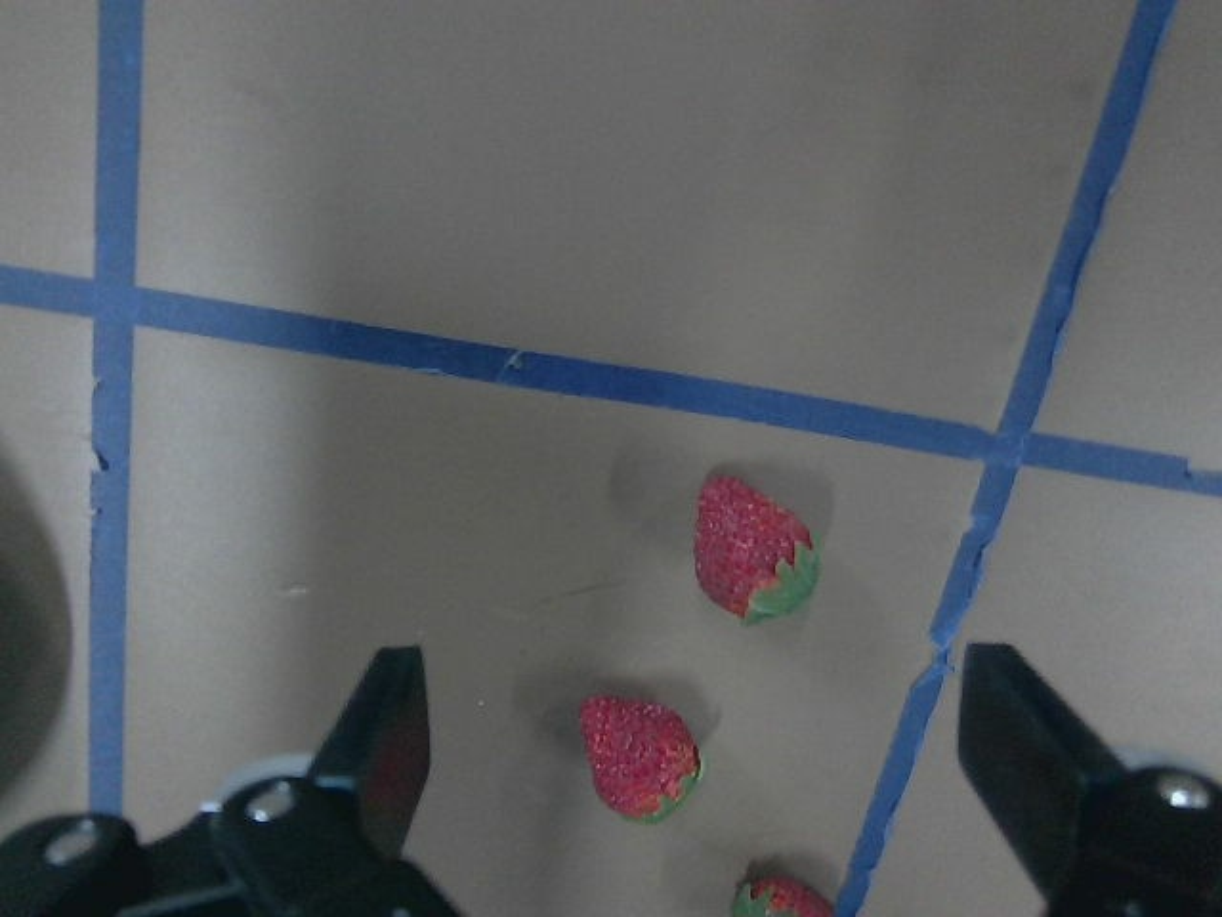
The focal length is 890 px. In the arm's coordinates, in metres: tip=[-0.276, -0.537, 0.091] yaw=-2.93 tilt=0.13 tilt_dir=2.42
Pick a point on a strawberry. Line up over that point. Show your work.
Strawberry: at (642, 753)
Going straight down, the gripper lands at: (648, 496)
Error right in the image: about -0.004 m
Error up in the image: about -0.067 m
Image right, in the arm's axes = (cos(yaw), sin(yaw)) = (cos(-2.93), sin(-2.93)) = (-0.978, -0.210)
Image up, in the arm's axes = (-sin(yaw), cos(yaw)) = (0.210, -0.978)
Move = error right * image right + error up * image up = -0.004 * (-0.978, -0.210) + (-0.067) * (0.210, -0.978) = (-0.010, 0.066) m
New position = tip + move = (-0.276, -0.537) + (-0.010, 0.066) = (-0.286, -0.471) m
Length of the move = sqrt((-0.010)^2 + 0.066^2) = 0.067 m
Already lined up (within 0.02 m)? 0.067 >= 0.02, so no
